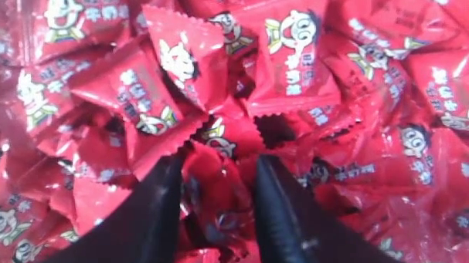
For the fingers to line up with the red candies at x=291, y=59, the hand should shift 2.2 cm right.
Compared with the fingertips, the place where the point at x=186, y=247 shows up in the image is lower.
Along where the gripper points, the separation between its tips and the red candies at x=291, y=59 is 0.7 cm.
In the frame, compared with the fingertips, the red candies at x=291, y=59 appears higher.
